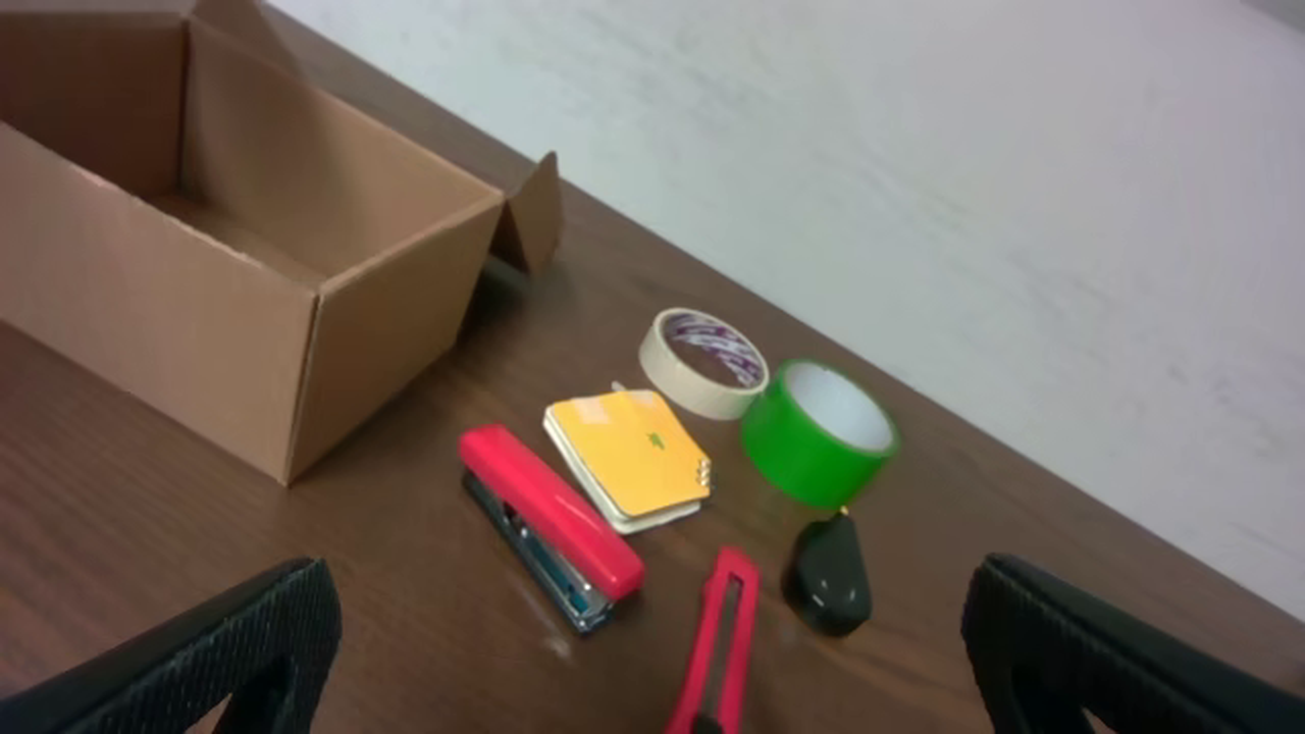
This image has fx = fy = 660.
### Tell me how wide the tape roll at pixel 826,439 is. Use centimetres. A rough figure will do.
8 cm

